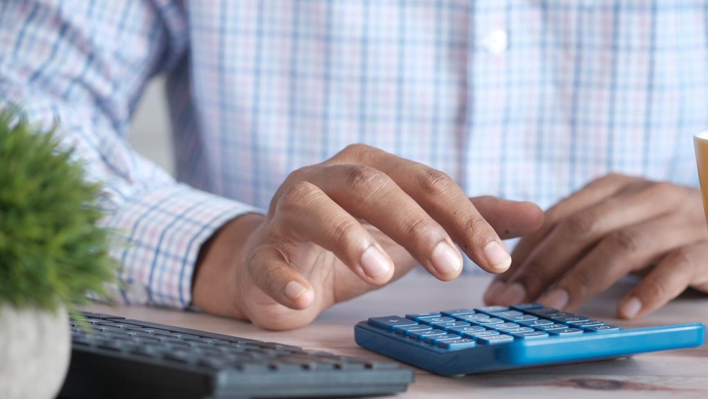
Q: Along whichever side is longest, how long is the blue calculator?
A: Looks like 15.0 cm.
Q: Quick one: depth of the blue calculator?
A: Around 43.5 cm.
